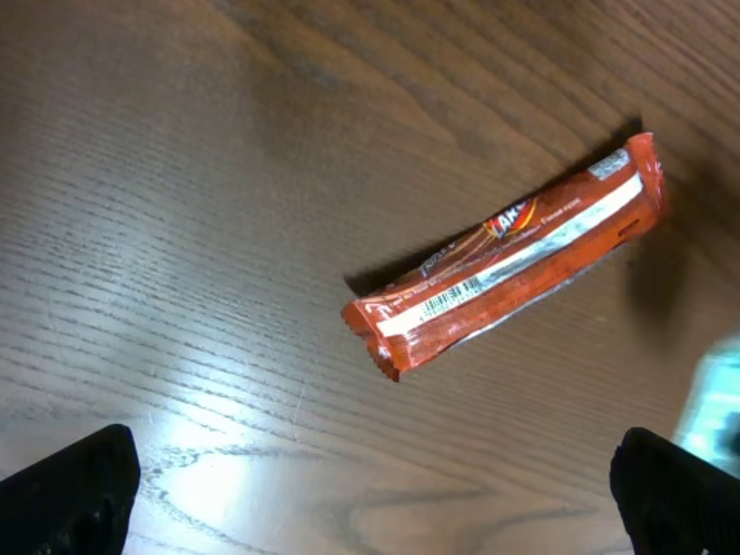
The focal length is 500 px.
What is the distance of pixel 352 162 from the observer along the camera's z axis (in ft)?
0.768

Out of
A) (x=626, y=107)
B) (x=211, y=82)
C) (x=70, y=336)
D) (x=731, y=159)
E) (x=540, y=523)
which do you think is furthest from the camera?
(x=540, y=523)

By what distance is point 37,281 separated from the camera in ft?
0.726

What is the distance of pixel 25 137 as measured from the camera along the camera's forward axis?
0.203 m

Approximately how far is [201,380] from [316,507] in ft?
0.352

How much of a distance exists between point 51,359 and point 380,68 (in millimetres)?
203

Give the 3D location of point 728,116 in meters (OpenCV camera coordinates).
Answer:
(0.195, -0.088, 0.269)

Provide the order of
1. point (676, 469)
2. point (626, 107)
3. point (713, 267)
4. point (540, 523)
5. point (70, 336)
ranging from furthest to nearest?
point (540, 523), point (713, 267), point (626, 107), point (70, 336), point (676, 469)

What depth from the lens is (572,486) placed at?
331mm

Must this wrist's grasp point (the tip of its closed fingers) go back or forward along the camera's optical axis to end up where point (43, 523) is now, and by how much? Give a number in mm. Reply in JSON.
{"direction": "back", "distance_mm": 23}

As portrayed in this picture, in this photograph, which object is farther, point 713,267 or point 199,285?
point 713,267

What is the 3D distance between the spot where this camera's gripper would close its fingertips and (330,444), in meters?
0.196

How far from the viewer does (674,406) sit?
328 mm

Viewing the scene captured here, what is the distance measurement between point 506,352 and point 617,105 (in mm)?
143

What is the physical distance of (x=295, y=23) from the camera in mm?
211

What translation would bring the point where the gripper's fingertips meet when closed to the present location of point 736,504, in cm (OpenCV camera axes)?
(4.9, -0.4, -3.0)

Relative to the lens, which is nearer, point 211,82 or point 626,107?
point 211,82

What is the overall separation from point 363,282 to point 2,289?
0.162 meters

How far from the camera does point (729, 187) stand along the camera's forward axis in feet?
0.929

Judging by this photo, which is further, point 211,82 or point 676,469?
point 211,82

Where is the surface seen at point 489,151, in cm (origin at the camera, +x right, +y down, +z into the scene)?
(5.9, -6.2, 24.6)

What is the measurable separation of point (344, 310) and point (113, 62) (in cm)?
14.4

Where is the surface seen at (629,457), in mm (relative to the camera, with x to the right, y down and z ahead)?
(47, 33, 90)

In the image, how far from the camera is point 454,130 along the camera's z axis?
23.9 cm

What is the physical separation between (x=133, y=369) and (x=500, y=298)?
181 millimetres

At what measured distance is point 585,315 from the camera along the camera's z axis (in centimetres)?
28.9

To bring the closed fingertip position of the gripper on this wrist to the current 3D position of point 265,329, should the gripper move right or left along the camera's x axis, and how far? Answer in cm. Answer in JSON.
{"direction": "left", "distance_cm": 5.2}
